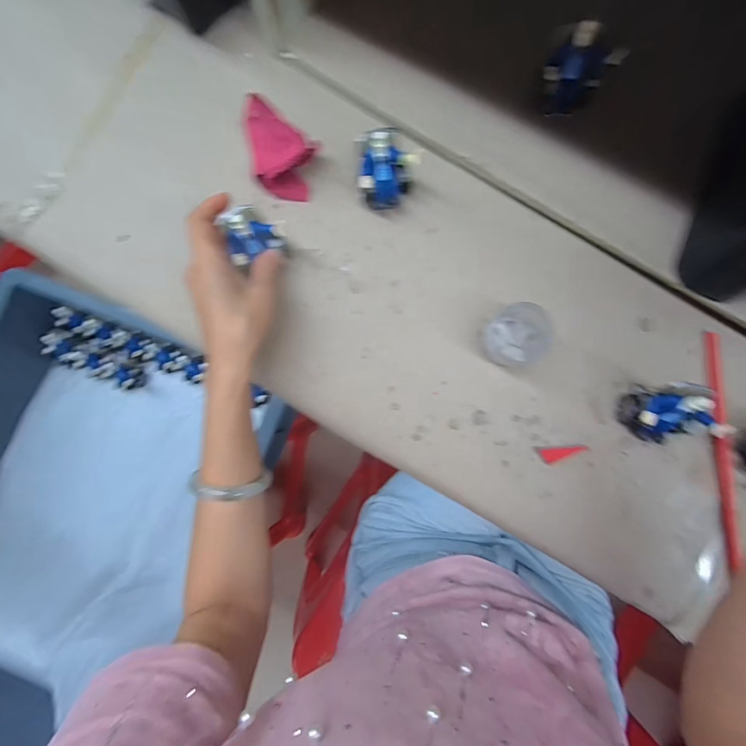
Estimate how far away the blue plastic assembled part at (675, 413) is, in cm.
30.6
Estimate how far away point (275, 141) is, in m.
0.33
